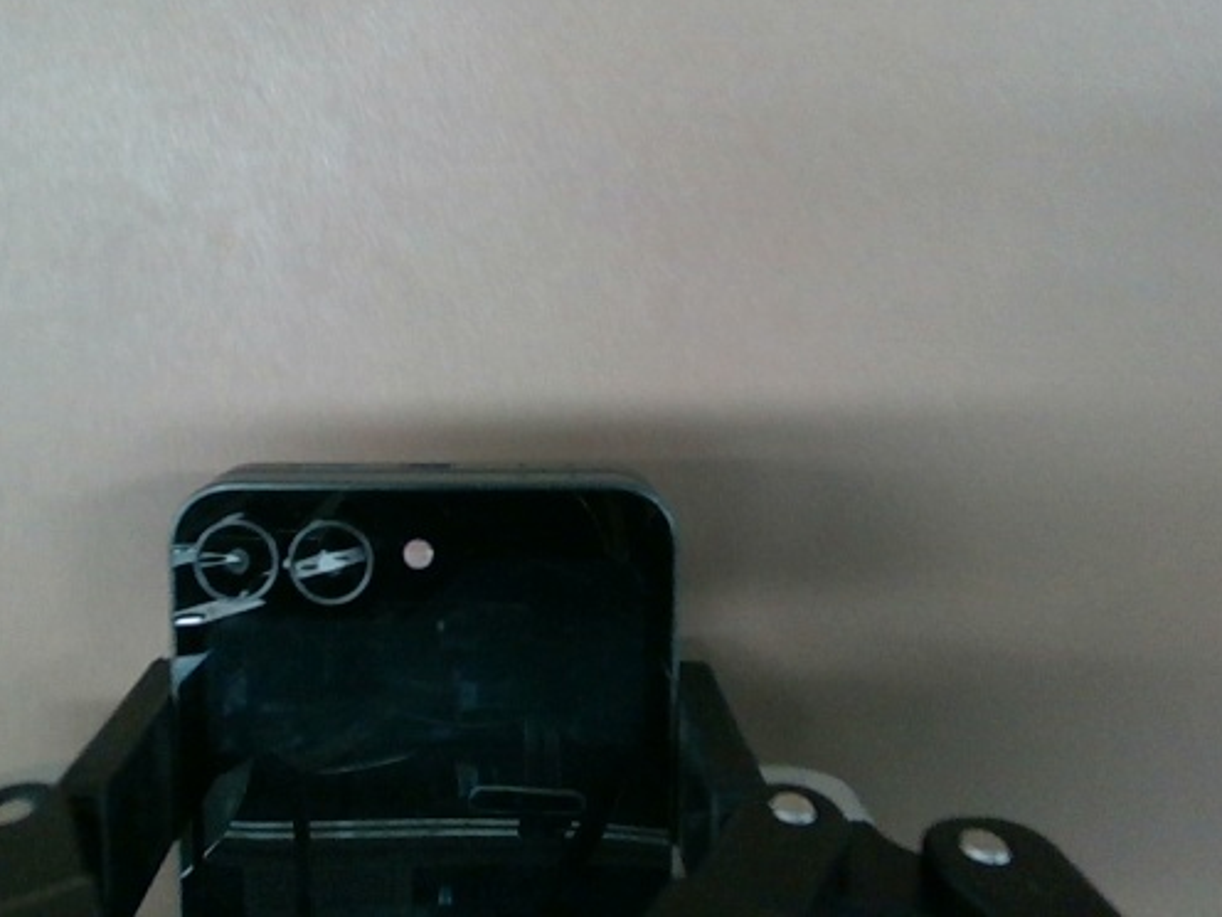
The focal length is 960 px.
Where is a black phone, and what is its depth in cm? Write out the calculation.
Position in the image: (424, 664)
Opposite edges: (176, 691), (673, 691)
Size in the image = 673 - 176 = 497 px
True size ≈ 6.8 cm
Depth = focal length × true size / size in the image = 960 × 6.8 / 497 = 13.1 cm
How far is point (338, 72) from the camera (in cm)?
16.9
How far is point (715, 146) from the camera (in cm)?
17.2
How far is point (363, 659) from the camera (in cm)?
13.0
